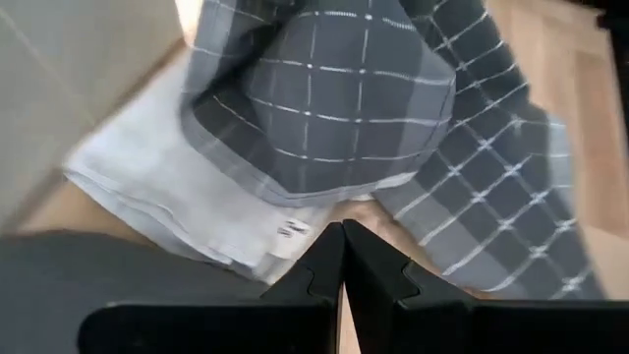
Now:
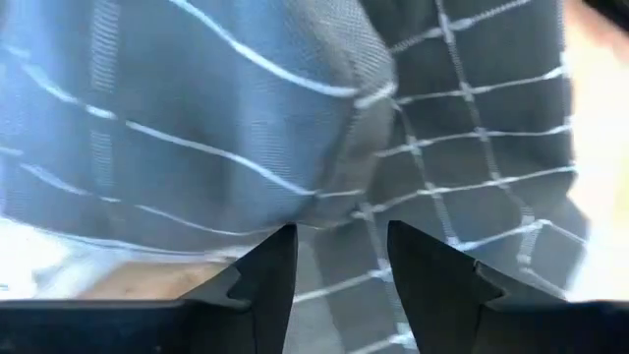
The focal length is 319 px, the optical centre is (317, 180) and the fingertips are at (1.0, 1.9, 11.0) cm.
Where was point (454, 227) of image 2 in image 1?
[480, 134]
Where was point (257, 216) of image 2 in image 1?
[413, 143]
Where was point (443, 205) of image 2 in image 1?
[469, 127]
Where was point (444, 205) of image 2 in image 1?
[470, 126]
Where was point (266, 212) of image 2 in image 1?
[416, 141]
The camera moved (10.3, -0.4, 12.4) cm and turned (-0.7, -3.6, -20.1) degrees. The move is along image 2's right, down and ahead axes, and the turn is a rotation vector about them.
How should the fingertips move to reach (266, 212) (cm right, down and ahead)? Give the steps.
Same point in image 1: (416, 141)
Lens distortion: small
With the camera's turn undone = (416, 141) rotated by (0.7, 3.6, 20.1) degrees = (446, 177)
Shift in x = 446 - 266 = 180 px
Pixels from centre = 446 - 317 = 129 px
Depth = (focal length × move right - pixels from centre × move ahead) / shift = (319 × 10.3 - 129 × 12.4) / 180 = (3285.7 - 1599.6) / 180 = 1686.1 / 180 = 9.4 cm
Right of the camera = (x - centre x) × depth / focal length = (266 - 317) × 9.4 / 319 = -1.5 cm
Down from the camera = (y - centre y) × depth / focal length = (212 - 180) × 9.4 / 319 = 0.9 cm
From the fingertips = (right, down, depth) - fingertips = (-1.5, 0.9, 9.4) - (1.0, 1.9, 11.0) = (-2.5, -1.0, -1.6) cm
Between the fingers? maybe
